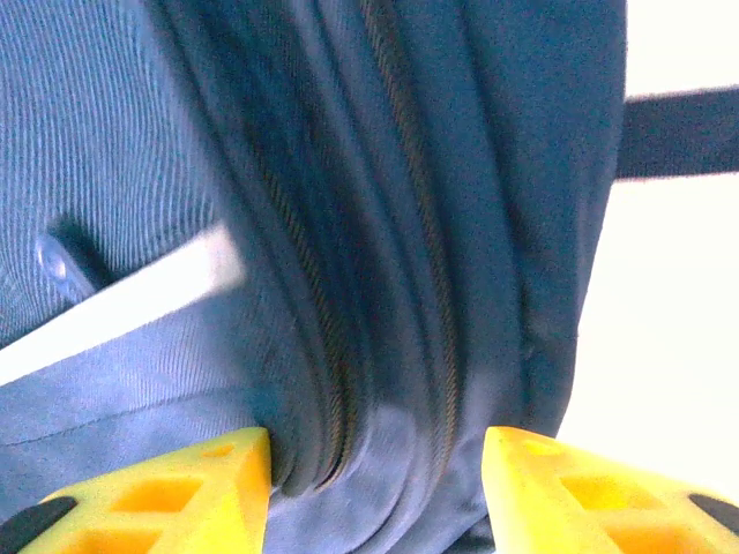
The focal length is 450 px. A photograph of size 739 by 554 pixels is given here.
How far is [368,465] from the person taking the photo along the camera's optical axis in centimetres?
11.0

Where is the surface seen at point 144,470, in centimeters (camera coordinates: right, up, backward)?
(-3.6, -3.0, -7.2)

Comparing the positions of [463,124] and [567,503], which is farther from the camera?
[463,124]

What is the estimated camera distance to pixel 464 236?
0.302 ft

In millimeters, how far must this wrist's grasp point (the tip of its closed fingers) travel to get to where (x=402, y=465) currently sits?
20

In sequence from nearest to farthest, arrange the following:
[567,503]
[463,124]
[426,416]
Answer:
[567,503], [463,124], [426,416]

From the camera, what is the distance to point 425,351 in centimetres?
9.8

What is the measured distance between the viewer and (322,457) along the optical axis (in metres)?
0.096

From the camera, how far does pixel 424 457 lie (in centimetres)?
10.8

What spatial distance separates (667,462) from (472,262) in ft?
0.369

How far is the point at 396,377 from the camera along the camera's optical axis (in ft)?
0.328

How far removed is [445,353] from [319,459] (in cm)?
3.5

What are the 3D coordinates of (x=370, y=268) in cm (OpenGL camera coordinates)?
(0.0, 0.3, -9.1)

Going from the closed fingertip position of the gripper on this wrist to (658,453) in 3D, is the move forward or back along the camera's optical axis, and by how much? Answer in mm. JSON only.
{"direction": "forward", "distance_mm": 55}

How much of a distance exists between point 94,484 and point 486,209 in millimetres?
82

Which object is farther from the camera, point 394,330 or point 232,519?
point 394,330

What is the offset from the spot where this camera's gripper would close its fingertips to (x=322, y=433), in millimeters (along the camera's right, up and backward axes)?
(-12, 3, -2)

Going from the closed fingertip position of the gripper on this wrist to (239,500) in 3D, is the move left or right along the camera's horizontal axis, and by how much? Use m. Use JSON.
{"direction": "left", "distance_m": 0.022}

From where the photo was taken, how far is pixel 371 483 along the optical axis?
112 mm

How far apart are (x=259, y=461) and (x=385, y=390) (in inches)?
1.25

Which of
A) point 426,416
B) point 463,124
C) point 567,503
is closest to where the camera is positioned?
point 567,503

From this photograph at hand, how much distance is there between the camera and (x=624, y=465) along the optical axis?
2.81 inches

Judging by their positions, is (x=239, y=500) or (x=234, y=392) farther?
(x=234, y=392)

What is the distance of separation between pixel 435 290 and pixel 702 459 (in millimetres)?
118

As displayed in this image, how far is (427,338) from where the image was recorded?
9.7 cm

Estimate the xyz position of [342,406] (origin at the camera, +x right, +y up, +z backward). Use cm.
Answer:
(-0.6, -2.7, -9.7)
